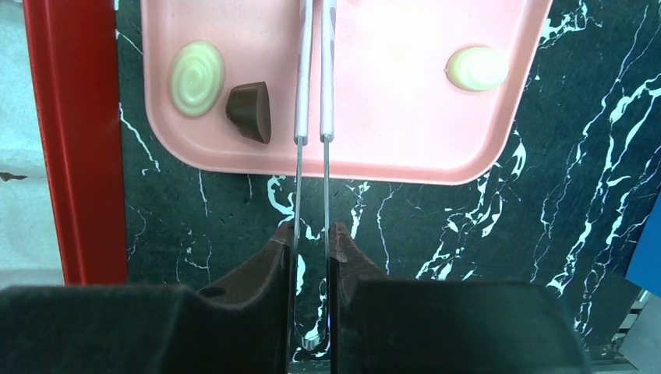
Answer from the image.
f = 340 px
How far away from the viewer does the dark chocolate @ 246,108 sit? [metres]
Roughly 0.167 metres

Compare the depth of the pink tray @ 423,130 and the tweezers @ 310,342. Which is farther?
The tweezers

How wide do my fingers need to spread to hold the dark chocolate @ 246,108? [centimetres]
Roughly 2.3 centimetres

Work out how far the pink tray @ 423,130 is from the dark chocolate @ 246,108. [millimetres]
Roughly 117 millimetres

